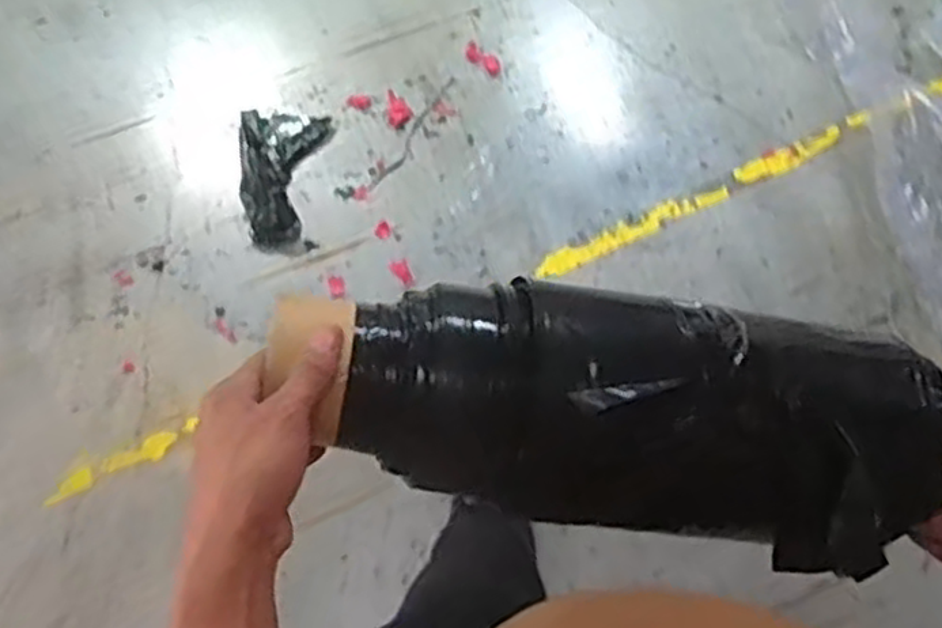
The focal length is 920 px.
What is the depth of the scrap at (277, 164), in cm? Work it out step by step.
Opposite edges: (279, 112), (279, 251)
Physical span ≈ 26.3 cm
Span in the image = 251 - 112 = 139 px
Distance from the camera = focal length · physical span / span in the image = 920 · 26.3 / 139 = 174.1 cm
